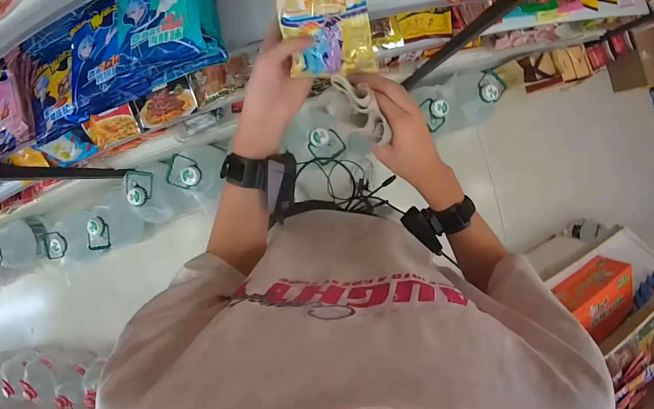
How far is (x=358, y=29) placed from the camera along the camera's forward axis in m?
0.41

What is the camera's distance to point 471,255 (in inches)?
17.96

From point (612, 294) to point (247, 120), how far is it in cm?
145.1

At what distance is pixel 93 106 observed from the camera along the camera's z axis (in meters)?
0.44

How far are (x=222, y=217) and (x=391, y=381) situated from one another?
0.30 m

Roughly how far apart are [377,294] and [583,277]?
1277 millimetres

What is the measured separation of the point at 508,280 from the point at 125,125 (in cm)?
85.0

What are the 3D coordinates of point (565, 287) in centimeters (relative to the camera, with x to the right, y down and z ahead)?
(91.9, 34.6, 113.4)

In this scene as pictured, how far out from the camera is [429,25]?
0.80 meters

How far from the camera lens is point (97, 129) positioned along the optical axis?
74.2cm

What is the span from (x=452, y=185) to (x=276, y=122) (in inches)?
9.32

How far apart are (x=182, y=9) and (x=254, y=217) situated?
0.936ft

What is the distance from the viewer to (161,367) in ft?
0.69

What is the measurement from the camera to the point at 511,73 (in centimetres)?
132.6

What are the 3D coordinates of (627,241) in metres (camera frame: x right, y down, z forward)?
(1.419, 0.215, 1.236)

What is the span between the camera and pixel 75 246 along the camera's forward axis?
1.33 m

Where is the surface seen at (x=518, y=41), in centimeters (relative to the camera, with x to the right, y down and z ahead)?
(72.8, -60.4, 110.3)

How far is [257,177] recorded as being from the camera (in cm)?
41.5

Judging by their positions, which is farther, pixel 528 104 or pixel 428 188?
pixel 528 104
